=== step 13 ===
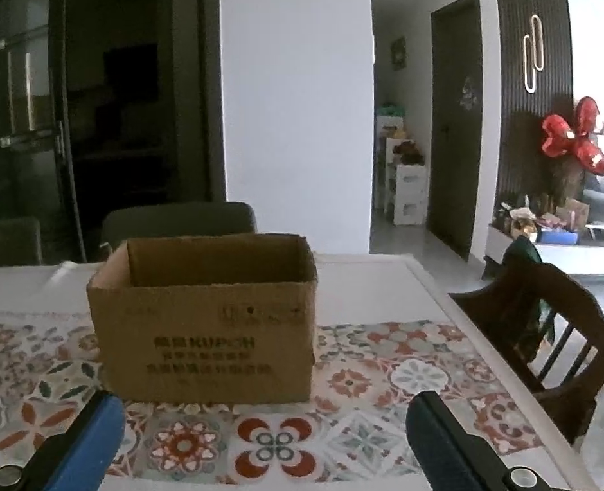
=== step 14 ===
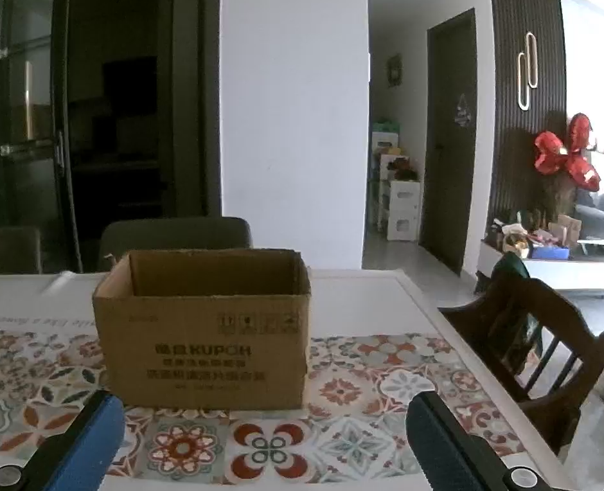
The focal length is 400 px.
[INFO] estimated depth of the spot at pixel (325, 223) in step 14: 1662 mm.
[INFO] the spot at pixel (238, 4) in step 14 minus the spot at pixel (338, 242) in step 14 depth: -332 mm.
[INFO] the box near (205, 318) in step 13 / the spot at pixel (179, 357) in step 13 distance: 57 mm.
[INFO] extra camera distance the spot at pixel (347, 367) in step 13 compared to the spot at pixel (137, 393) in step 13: 89 mm.
